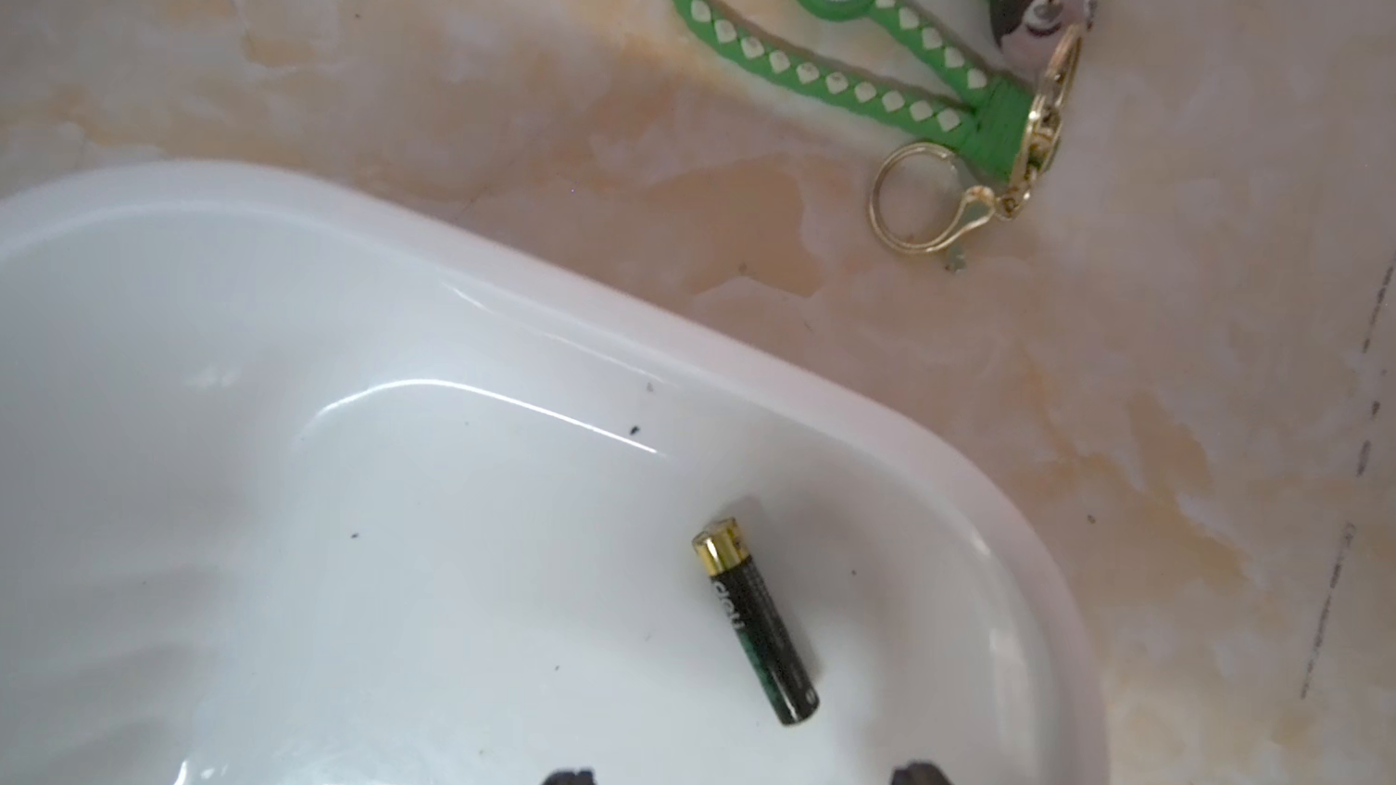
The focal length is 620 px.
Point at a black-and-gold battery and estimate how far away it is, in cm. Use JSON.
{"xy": [721, 548], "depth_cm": 13.5}
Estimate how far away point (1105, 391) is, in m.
0.150
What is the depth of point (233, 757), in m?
0.134
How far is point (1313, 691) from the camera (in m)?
0.157
